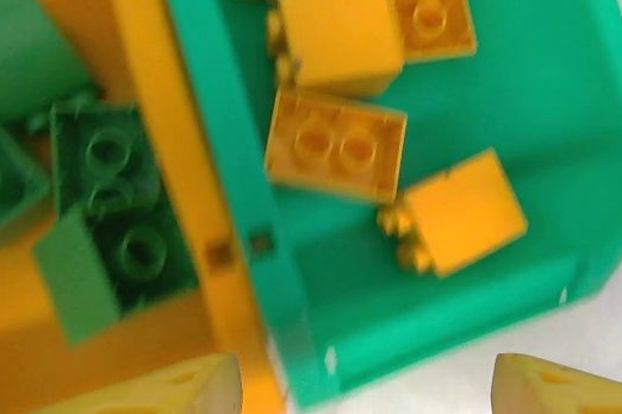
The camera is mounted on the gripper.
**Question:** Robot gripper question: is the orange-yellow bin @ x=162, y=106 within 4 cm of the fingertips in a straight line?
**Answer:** nope

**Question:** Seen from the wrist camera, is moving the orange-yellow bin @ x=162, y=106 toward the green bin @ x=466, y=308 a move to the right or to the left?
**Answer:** right

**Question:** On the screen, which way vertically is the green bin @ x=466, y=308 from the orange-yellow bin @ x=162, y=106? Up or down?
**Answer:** down

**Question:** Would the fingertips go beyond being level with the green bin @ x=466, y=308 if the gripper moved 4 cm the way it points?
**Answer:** nope

